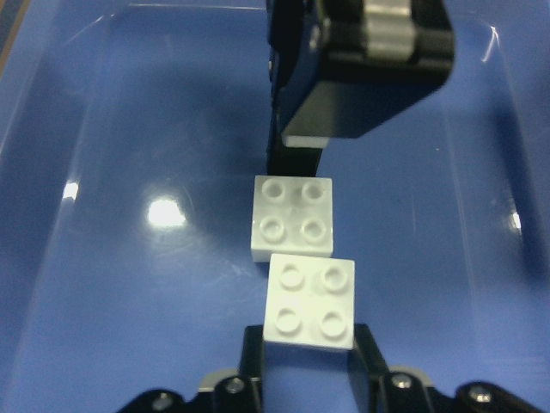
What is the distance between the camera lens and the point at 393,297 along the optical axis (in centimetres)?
16.5

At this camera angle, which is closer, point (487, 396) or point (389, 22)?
point (389, 22)

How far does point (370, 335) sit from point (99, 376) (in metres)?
0.105

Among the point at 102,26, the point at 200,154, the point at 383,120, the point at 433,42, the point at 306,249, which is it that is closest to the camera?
the point at 433,42

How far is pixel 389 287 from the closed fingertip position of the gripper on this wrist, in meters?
0.043

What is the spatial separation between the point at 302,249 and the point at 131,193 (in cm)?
8.5

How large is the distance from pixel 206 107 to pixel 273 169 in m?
0.057

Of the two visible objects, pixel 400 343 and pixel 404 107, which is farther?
pixel 400 343

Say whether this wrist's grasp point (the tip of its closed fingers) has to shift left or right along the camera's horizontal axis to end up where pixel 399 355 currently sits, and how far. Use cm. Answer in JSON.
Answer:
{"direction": "right", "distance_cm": 3.6}

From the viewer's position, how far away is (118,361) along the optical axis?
0.510 feet

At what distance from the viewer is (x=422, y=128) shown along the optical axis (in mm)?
196

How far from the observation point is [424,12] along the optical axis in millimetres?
72

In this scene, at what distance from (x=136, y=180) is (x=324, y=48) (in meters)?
0.137

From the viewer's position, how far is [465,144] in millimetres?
193

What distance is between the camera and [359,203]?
0.593ft

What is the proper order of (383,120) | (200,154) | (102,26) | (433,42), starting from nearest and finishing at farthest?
(433,42)
(383,120)
(200,154)
(102,26)

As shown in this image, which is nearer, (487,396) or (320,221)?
(487,396)

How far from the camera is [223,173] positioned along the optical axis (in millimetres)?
186

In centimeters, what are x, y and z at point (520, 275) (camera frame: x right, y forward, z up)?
(10.2, 16.8, -3.1)

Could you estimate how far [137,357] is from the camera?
0.156 m

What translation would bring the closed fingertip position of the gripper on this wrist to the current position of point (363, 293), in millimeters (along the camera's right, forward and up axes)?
(24, 6, 23)

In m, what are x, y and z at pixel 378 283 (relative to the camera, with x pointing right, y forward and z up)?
(0.041, 0.167, -0.033)

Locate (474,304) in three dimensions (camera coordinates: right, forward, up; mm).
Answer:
(80, 164, -41)

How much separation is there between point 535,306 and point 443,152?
0.254 feet

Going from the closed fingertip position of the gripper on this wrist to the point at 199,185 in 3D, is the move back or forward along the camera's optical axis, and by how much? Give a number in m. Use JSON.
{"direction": "forward", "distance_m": 0.024}

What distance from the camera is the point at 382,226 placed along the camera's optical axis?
0.177m

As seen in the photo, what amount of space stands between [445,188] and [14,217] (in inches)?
7.35
